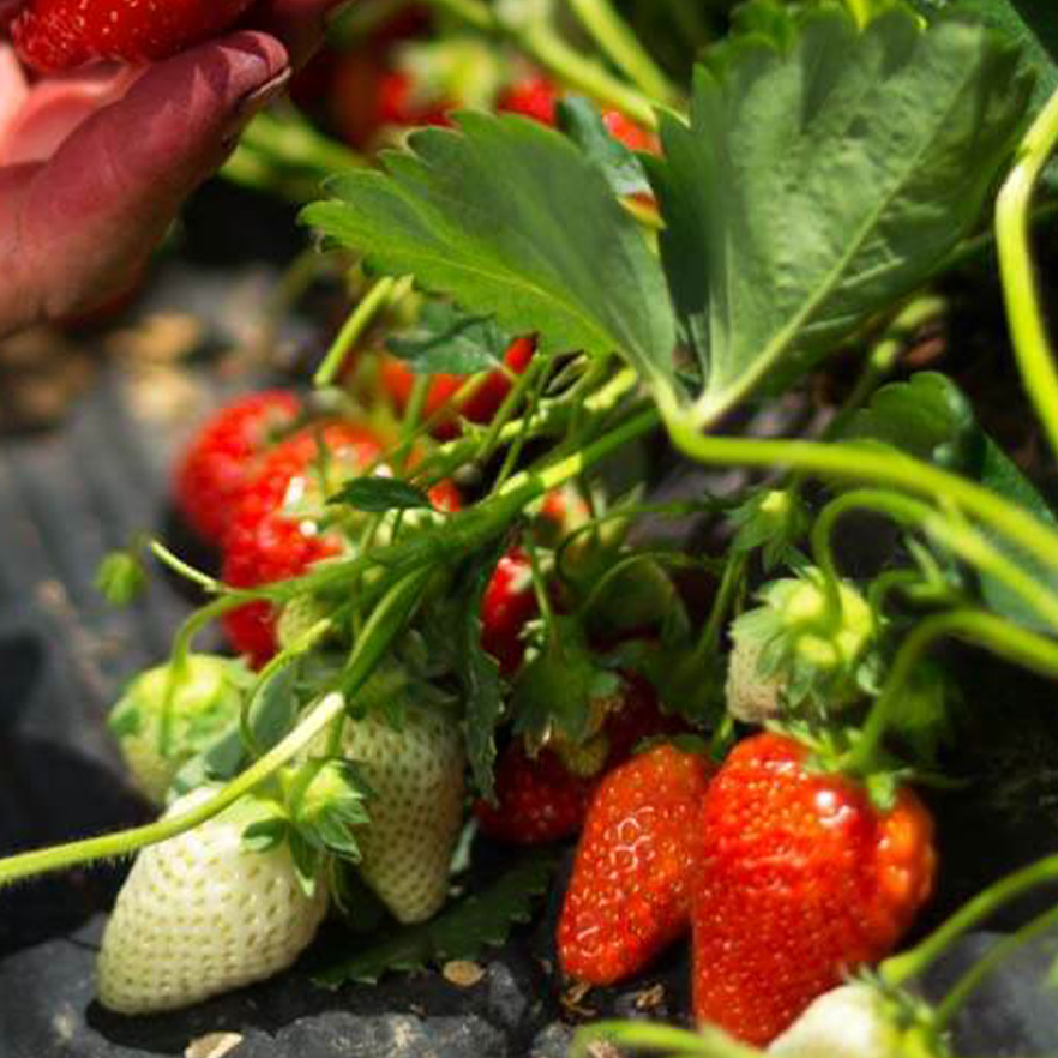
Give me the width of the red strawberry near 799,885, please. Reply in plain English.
Around 34 millimetres across.

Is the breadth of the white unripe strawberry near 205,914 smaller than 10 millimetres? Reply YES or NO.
NO

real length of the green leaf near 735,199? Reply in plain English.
Best guess, 98 millimetres.

